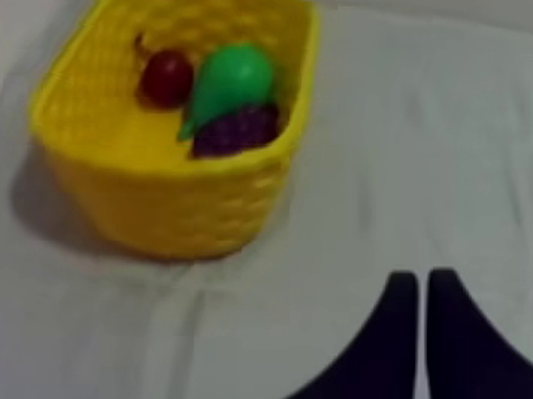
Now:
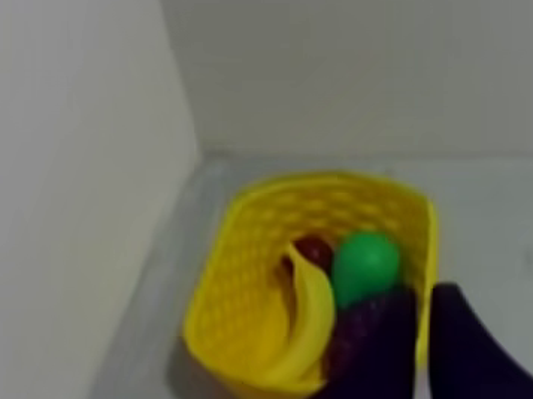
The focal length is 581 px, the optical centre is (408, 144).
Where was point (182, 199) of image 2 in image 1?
[54, 25]
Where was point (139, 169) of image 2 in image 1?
out of view
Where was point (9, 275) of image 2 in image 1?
out of view
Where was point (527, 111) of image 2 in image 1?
out of view
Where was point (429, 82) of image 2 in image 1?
out of view
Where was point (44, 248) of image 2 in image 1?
out of view
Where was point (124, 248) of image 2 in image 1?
out of view
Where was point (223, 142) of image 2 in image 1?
out of view
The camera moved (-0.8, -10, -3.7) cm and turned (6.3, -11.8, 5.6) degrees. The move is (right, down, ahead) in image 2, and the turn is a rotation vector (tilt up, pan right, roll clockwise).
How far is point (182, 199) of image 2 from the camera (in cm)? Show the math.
In image 1: (54, 25)
Lens distortion: too large to triangulate
Depth by eye ≈ 66.1 cm
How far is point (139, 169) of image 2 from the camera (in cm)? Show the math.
In image 1: out of view, so can't triangulate
Depth by eye ≈ 57.7 cm
